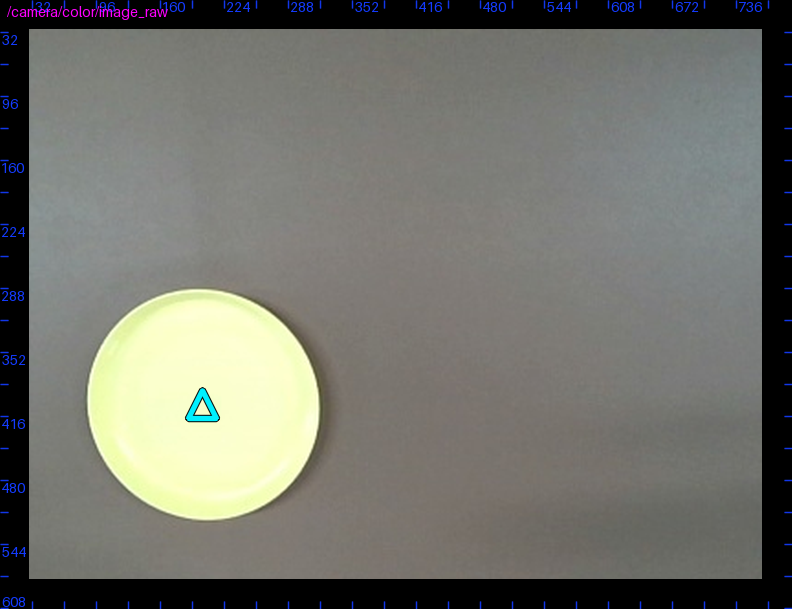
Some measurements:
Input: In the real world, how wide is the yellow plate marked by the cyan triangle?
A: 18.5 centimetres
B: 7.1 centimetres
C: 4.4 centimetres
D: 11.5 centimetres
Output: A: 18.5 centimetres
